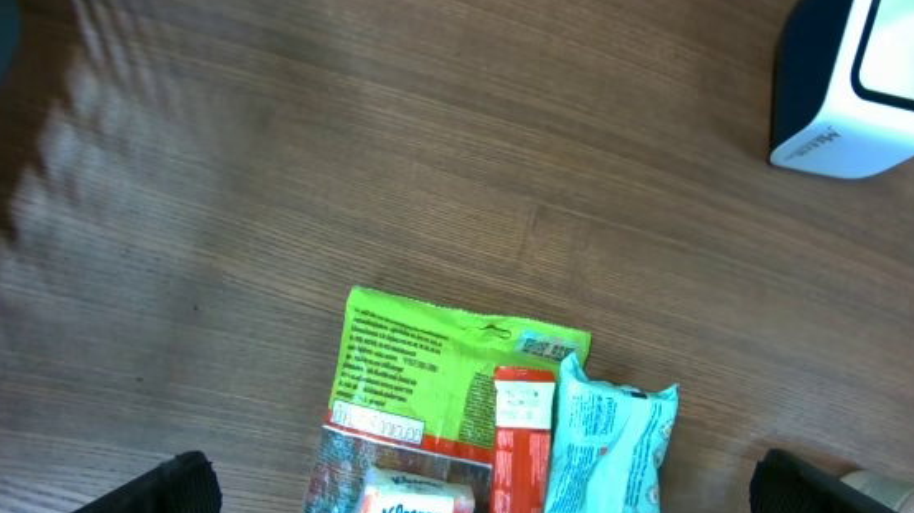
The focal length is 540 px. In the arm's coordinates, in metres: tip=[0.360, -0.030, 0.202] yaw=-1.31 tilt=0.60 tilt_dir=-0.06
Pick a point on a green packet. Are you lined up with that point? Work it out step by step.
Green packet: pixel (423, 350)
Where the gripper would land, going straight down: (407, 394)
Offset right in the picture ≈ 0.008 m
Offset up in the picture ≈ 0.023 m
Picture right, in the arm's axes = (cos(yaw), sin(yaw)) = (cos(-1.31), sin(-1.31)) = (0.258, -0.966)
Picture up, in the arm's axes = (-sin(yaw), cos(yaw)) = (0.966, 0.258)
Move = offset right × picture right + offset up × picture up = 0.008 × (0.258, -0.966) + 0.023 × (0.966, 0.258) = (0.024, -0.002) m
New position = tip + move = (0.360, -0.030) + (0.024, -0.002) = (0.384, -0.032) m
Length of the move = √(0.024² + (-0.002)²) = 0.024 m
Lined up (within 0.02 m)? 0.024 ≥ 0.02, so no
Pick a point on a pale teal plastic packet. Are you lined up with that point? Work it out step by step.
Pale teal plastic packet: pixel (612, 428)
Where the gripper would land, going straight down: (407, 394)
Offset right in the picture ≈ 0.109 m
Offset up in the picture ≈ -0.018 m
Picture right, in the arm's axes = (cos(yaw), sin(yaw)) = (cos(-1.31), sin(-1.31)) = (0.258, -0.966)
Picture up, in the arm's axes = (-sin(yaw), cos(yaw)) = (0.966, 0.258)
Move = offset right × picture right + offset up × picture up = 0.109 × (0.258, -0.966) + (-0.018) × (0.966, 0.258) = (0.011, -0.110) m
New position = tip + move = (0.360, -0.030) + (0.011, -0.110) = (0.371, -0.140) m
Length of the move = √(0.011² + (-0.110)²) = 0.111 m
Lined up (within 0.02 m)? 0.111 ≥ 0.02, so no
